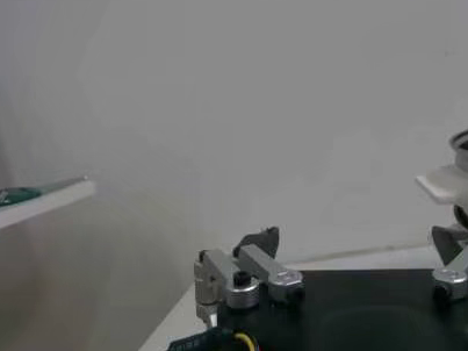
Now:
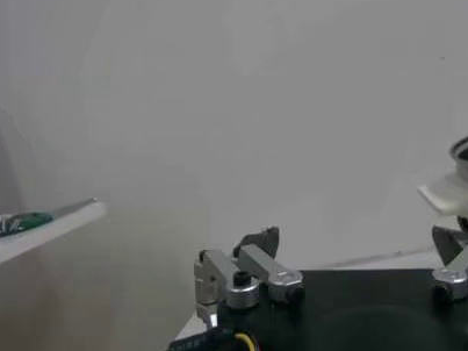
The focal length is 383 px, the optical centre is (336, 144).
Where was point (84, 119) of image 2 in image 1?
[78, 95]
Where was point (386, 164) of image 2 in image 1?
[382, 156]
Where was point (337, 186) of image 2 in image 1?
[332, 176]
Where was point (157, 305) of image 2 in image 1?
[144, 288]
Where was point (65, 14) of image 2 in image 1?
out of view
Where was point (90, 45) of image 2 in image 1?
[87, 21]
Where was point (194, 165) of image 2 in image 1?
[188, 148]
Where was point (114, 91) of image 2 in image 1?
[110, 68]
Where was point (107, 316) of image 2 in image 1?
[93, 297]
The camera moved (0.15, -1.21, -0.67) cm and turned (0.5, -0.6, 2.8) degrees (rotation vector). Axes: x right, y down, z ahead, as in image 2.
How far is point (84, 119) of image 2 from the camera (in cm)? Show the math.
Match in image 1: (78, 95)
Lens distortion: small
Corrected for the turn = (78, 95) rotated by (-0.5, 0.6, -2.8) degrees = (82, 111)
Disparity in y = 111 - 119 = -8 px, too small to triangulate
Depth by eye: about 68.1 cm
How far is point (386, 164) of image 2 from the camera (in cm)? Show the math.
Match in image 1: (382, 156)
Lens distortion: small
Corrected for the turn = (382, 156) rotated by (-0.5, 0.6, -2.8) degrees = (387, 157)
Disparity in y = 157 - 164 = -7 px, too small to triangulate
Depth by eye: about 67.0 cm
